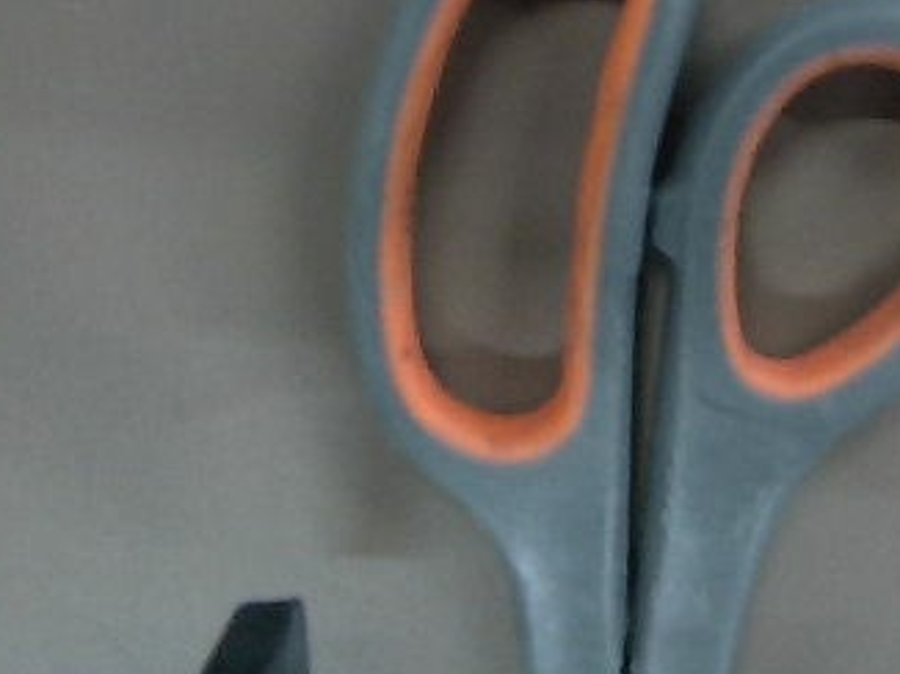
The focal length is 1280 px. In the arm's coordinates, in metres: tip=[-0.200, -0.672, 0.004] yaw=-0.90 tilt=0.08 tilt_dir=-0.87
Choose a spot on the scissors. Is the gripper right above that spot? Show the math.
Scissors: pixel (628, 625)
Going straight down, the gripper lands at: (681, 615)
Offset right in the image ≈ -0.007 m
Offset up in the image ≈ -0.002 m
Image right, in the arm's axes = (cos(yaw), sin(yaw)) = (cos(-0.90), sin(-0.90)) = (0.622, -0.783)
Image up, in the arm's axes = (-sin(yaw), cos(yaw)) = (0.783, 0.622)
Move = offset right × image right + offset up × image up = -0.007 × (0.622, -0.783) + (-0.002) × (0.783, 0.622) = (-0.006, 0.004) m
New position = tip + move = (-0.200, -0.672) + (-0.006, 0.004) = (-0.206, -0.668) m
Distance to move = √((-0.006)² + 0.004²) = 0.007 m
Lined up (within 0.02 m)? 0.007 < 0.02, so yes
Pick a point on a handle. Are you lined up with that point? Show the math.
Handle: pixel (542, 473)
Going straight down, the gripper lands at: (681, 615)
Offset right in the image ≈ -0.018 m
Offset up in the image ≈ 0.019 m
Image right, in the arm's axes = (cos(yaw), sin(yaw)) = (cos(-0.90), sin(-0.90)) = (0.622, -0.783)
Image up, in the arm's axes = (-sin(yaw), cos(yaw)) = (0.783, 0.622)
Move = offset right × image right + offset up × image up = -0.018 × (0.622, -0.783) + 0.019 × (0.783, 0.622) = (0.004, 0.026) m
New position = tip + move = (-0.200, -0.672) + (0.004, 0.026) = (-0.196, -0.646) m
Distance to move = √(0.004² + 0.026²) = 0.026 m
Lined up (within 0.02 m)? 0.026 ≥ 0.02, so no
